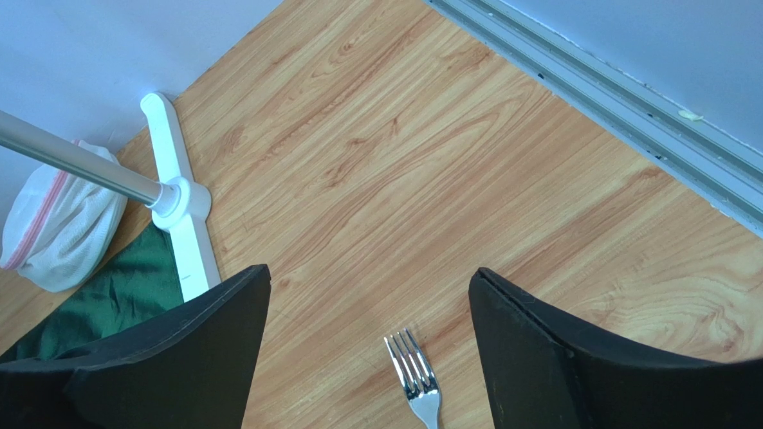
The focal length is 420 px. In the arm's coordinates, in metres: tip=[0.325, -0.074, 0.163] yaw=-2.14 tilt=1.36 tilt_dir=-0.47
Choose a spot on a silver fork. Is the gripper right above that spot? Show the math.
Silver fork: pixel (421, 390)
Spot straight below the gripper: (465, 347)
Error right in the picture ≈ -0.031 m
Error up in the picture ≈ -0.026 m
Picture right, in the arm's axes = (cos(yaw), sin(yaw)) = (cos(-2.14), sin(-2.14)) = (-0.539, -0.842)
Picture up, in the arm's axes = (-sin(yaw), cos(yaw)) = (0.842, -0.539)
Move = error right × picture right + error up × picture up = -0.031 × (-0.539, -0.842) + (-0.026) × (0.842, -0.539) = (-0.005, 0.040) m
Goal = tip + move = (0.325, -0.074) + (-0.005, 0.040) = (0.320, -0.034) m
Length of the move = √((-0.005)² + 0.040²) = 0.040 m
Lined up (within 0.02 m)? 0.040 ≥ 0.02, so no
